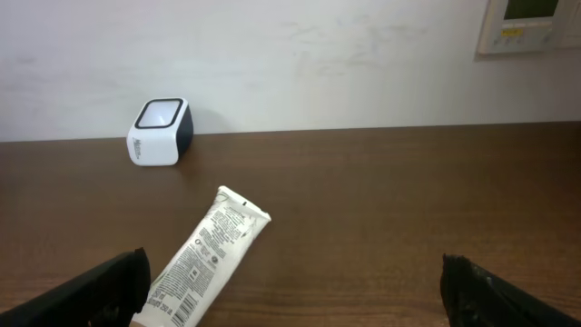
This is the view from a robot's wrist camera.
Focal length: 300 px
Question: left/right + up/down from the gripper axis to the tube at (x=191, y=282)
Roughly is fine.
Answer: left by 3 inches, down by 5 inches

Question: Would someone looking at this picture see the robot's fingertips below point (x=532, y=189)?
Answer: yes

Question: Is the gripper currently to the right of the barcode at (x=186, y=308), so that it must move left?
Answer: yes

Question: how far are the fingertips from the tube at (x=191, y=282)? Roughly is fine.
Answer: ~8 inches

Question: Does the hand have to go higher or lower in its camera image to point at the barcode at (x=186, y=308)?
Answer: down

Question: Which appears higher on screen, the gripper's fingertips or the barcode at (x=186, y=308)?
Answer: the gripper's fingertips

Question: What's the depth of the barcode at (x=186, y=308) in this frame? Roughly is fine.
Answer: ~9 inches

